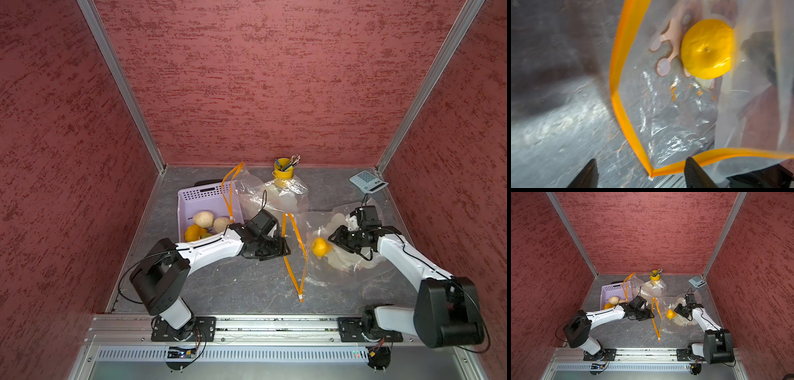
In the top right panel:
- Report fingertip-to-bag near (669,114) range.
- 5.8 inches.
